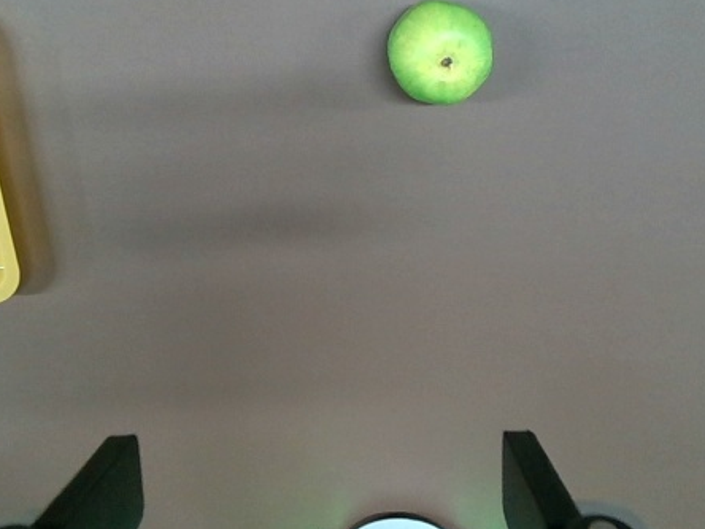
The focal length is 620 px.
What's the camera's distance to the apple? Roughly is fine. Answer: 43 cm.
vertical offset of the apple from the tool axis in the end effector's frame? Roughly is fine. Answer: Up: 15 cm.
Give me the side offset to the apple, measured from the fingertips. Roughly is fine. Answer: Right: 7 cm.
